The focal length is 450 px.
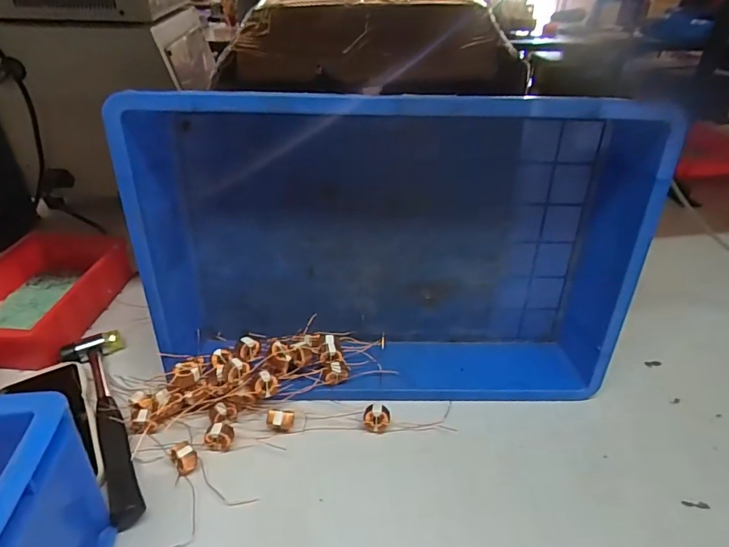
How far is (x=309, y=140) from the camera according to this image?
0.416m

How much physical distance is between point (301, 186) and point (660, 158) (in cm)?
30.2

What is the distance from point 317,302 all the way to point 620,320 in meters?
0.297

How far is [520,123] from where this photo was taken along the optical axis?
399 millimetres

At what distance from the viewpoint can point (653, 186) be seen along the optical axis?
35.5 centimetres

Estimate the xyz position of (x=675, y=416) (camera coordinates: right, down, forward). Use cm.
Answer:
(33.0, 15.2, 47.8)

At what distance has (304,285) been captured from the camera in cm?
48.2

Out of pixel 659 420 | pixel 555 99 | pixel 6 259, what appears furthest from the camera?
pixel 6 259

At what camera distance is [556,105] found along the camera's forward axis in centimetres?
32.5

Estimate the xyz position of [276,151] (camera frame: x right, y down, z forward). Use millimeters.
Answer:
(-82, -115, 423)

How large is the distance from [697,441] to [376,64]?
49.2 centimetres

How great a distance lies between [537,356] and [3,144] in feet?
2.708

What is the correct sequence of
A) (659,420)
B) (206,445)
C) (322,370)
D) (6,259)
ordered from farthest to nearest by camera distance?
1. (6,259)
2. (659,420)
3. (322,370)
4. (206,445)

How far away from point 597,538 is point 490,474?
0.292ft

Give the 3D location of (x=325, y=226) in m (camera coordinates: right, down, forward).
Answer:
(-0.039, -0.046, 0.449)

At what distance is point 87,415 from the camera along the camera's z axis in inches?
16.97

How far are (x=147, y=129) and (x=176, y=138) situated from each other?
4.9cm

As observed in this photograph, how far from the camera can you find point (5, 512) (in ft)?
0.726

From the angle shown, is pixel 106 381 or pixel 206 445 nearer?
pixel 206 445

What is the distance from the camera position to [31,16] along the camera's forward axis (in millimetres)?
639

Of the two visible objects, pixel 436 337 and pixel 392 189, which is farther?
pixel 436 337

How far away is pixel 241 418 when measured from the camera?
17.39 inches
